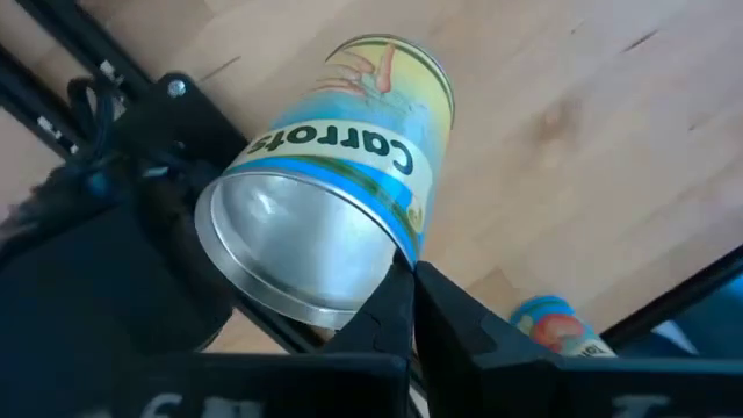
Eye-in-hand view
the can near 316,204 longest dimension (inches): 4.5
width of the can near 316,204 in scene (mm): 60
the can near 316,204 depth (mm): 133
